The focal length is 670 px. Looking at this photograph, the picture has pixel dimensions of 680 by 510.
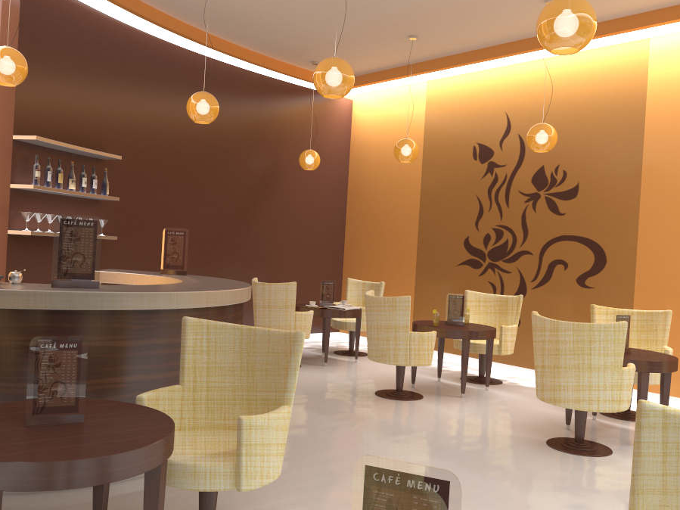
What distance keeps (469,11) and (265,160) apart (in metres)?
3.61

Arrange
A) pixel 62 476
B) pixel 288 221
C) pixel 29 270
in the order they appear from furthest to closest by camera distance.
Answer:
pixel 288 221 > pixel 29 270 > pixel 62 476

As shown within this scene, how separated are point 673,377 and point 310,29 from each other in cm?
555

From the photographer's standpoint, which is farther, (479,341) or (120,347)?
(479,341)

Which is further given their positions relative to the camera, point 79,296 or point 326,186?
point 326,186

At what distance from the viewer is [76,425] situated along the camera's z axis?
2.52 meters

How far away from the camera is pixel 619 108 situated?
7.50 meters

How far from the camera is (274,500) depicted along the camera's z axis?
3.70 meters

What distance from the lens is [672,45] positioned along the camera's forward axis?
7.11 m

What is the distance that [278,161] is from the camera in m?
9.69

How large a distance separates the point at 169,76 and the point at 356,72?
289 centimetres

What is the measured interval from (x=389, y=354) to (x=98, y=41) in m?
4.50

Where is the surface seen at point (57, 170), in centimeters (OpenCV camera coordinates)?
(-276, -82, 649)

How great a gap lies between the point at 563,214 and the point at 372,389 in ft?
10.3

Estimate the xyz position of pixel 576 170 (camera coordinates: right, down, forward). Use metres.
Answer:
(2.75, -0.98, 7.84)

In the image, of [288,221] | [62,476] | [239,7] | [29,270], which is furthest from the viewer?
[288,221]

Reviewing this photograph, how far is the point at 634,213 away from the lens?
7334mm

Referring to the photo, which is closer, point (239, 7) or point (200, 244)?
point (239, 7)

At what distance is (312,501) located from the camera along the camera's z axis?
3.73 m

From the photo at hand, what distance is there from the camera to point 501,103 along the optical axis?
8.62m

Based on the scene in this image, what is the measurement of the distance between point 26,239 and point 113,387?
3235 mm

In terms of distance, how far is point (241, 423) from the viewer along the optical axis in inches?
110

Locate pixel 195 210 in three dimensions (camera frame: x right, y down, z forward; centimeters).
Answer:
(-186, -57, 859)
